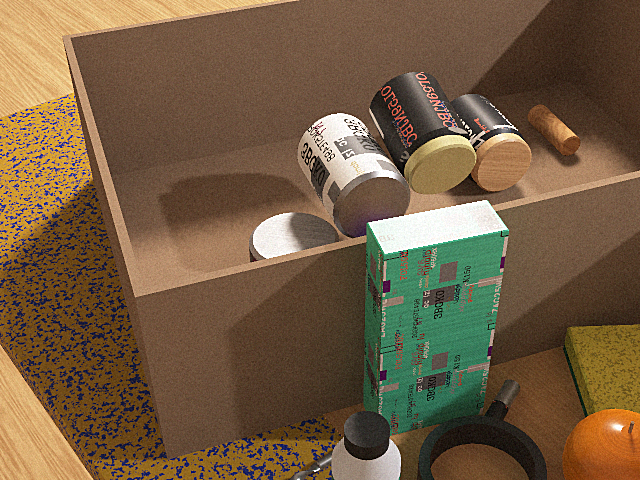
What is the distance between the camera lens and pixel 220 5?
9.672 ft

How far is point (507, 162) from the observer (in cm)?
92.1

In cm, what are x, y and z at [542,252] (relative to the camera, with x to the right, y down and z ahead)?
(17.1, 1.0, 69.3)

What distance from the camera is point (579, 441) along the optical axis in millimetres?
624

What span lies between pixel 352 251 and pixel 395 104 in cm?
23.1

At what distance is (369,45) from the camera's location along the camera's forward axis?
994mm

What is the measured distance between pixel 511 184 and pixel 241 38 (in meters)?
0.321

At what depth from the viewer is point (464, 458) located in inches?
27.00

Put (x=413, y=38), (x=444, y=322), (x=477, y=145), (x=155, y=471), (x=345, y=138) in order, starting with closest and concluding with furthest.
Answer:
(x=444, y=322), (x=155, y=471), (x=345, y=138), (x=477, y=145), (x=413, y=38)

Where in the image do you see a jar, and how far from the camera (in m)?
(422,133), 0.784 m

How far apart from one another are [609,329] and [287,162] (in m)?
0.404

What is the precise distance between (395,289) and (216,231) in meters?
0.340

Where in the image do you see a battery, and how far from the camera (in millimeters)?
[503, 400], 711 millimeters

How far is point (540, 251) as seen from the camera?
691mm

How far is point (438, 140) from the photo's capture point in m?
0.780

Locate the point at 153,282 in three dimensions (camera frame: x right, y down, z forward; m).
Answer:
(-0.157, 0.040, 0.846)

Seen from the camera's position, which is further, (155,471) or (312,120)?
(312,120)

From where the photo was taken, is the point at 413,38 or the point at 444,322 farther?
the point at 413,38

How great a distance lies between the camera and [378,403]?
67.5cm
